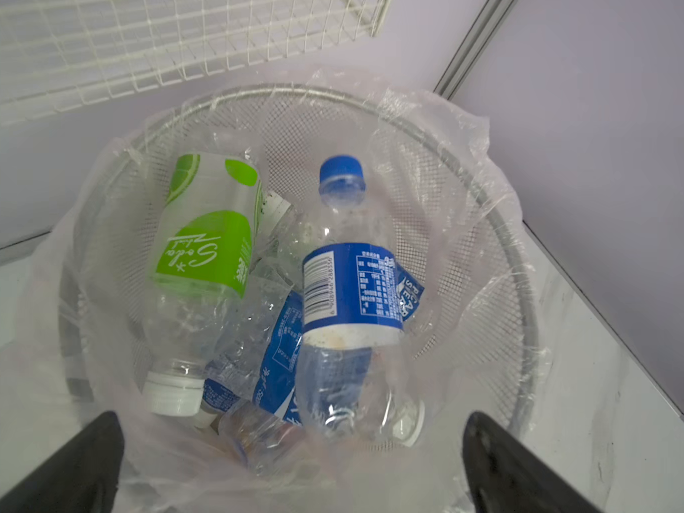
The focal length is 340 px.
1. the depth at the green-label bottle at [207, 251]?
around 17.9cm
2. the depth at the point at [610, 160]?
around 57.4cm
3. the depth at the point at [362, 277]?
around 20.7cm
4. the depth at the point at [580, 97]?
around 56.8cm
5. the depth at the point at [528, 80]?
around 61.3cm
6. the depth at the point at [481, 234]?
around 24.2cm
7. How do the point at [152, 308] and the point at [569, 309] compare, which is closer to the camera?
the point at [152, 308]
